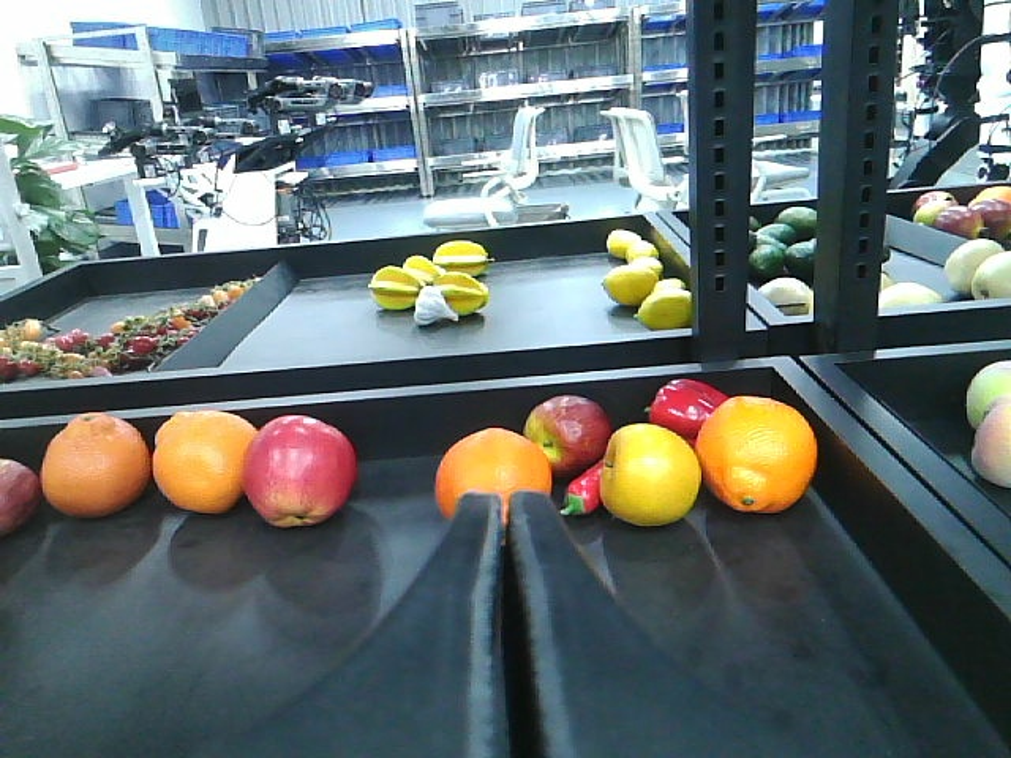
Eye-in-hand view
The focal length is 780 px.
the red apple at <300, 472>, width
A) 11 inches B) 4 inches C) 2 inches D) 6 inches
Answer:
B
